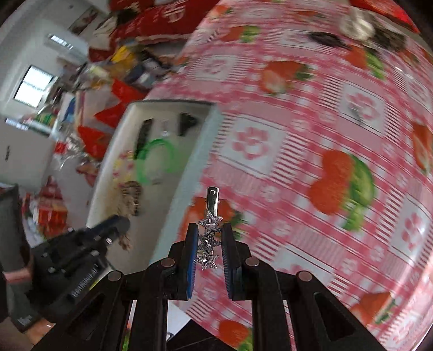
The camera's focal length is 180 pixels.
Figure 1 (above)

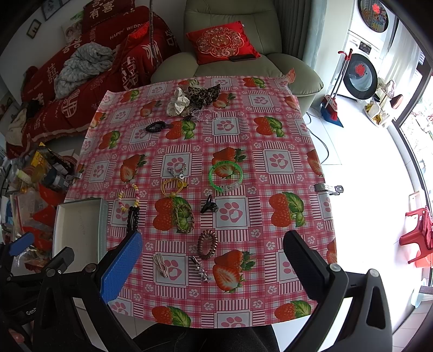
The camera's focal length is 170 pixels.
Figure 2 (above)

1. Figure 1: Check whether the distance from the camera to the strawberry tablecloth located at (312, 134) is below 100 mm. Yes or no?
no
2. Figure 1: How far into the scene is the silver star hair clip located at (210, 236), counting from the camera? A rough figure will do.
125 mm
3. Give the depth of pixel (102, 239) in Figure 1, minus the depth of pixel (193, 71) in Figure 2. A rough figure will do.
-650 mm
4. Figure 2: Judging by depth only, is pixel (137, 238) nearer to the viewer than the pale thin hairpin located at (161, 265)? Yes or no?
yes
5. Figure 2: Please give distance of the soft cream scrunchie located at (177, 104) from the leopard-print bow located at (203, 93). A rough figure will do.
90 mm
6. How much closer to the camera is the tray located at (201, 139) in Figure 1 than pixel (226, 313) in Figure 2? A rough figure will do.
47 mm
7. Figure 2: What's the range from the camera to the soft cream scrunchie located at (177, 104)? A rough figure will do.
450 mm
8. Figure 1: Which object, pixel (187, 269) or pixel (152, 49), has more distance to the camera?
pixel (152, 49)
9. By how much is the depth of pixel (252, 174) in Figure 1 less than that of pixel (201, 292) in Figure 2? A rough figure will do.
72 mm
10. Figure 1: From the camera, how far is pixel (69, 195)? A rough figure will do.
1567 mm
